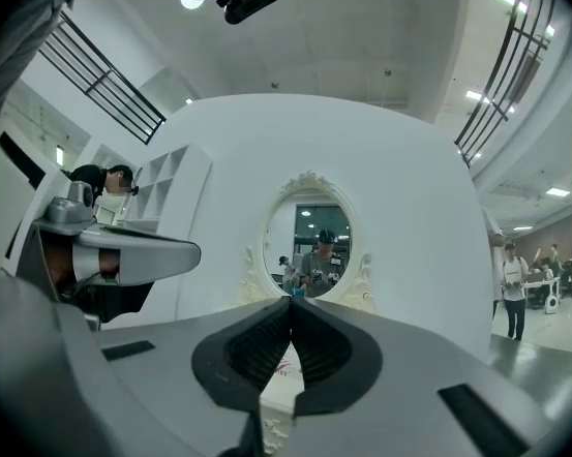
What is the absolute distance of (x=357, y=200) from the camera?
0.744m

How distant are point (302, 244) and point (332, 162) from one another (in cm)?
50.7

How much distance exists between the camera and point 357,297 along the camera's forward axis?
0.606 metres

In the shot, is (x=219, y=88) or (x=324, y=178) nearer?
(x=324, y=178)

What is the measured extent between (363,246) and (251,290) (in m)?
0.577

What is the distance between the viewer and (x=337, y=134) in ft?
2.945

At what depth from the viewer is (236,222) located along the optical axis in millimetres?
934

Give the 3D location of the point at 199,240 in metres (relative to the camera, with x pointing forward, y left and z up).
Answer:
(0.999, 0.597, -0.086)

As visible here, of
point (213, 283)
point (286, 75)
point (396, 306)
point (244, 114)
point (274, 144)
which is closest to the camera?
point (396, 306)

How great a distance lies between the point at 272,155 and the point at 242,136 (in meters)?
0.425

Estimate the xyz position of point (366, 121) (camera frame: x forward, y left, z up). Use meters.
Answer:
(0.873, -0.560, 0.743)

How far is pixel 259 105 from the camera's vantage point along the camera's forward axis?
50.16 inches

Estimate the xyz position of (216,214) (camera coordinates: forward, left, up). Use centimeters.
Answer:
(101.2, 47.2, 9.2)

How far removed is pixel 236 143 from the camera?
117.0 centimetres

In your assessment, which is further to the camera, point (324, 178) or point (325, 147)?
point (325, 147)

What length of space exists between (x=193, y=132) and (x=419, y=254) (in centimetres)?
229.1

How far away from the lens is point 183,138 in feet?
5.067

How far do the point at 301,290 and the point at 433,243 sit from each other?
27.02 inches

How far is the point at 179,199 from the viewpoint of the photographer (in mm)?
959

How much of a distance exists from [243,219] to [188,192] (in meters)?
0.519

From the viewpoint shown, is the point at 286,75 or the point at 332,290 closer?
the point at 332,290

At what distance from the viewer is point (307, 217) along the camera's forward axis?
83.1 centimetres

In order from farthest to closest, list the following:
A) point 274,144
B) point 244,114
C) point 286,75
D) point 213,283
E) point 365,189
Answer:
point 286,75
point 244,114
point 274,144
point 213,283
point 365,189
